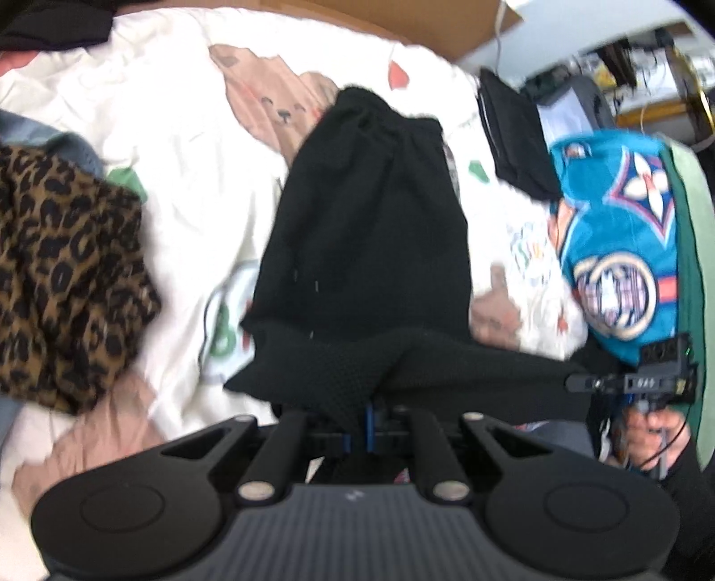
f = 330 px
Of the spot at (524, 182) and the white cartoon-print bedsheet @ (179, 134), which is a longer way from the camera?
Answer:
the spot at (524, 182)
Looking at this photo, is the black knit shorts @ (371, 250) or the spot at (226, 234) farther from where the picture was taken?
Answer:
the black knit shorts @ (371, 250)
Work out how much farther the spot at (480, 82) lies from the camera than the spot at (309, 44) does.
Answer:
20 cm
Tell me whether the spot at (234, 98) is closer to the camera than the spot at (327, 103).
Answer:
yep
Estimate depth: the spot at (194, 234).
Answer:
27 cm
